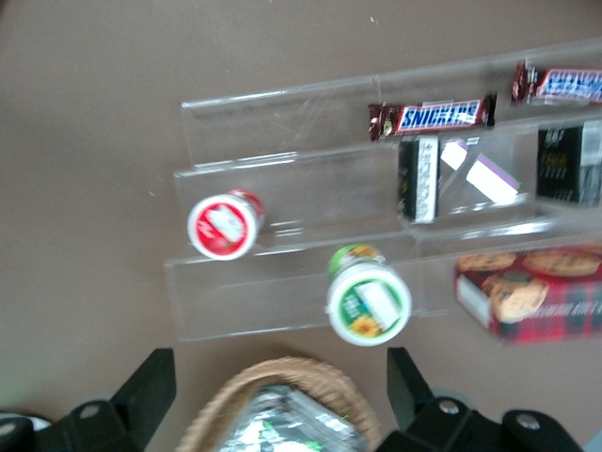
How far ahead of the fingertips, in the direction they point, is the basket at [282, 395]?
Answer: 26.2 centimeters.
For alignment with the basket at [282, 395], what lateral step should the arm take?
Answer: Left 1.9 centimeters.
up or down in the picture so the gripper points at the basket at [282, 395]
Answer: Down.
